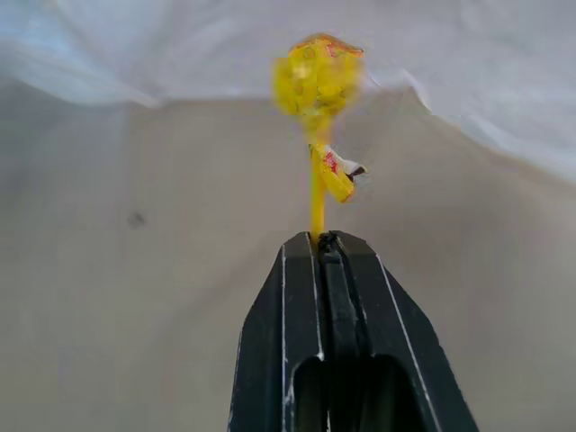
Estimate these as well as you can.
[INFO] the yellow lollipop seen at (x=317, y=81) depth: 10 cm.
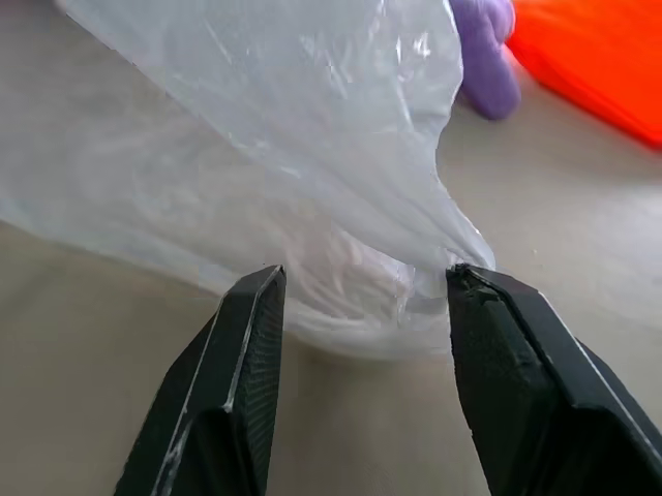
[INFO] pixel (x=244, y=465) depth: 6 cm.
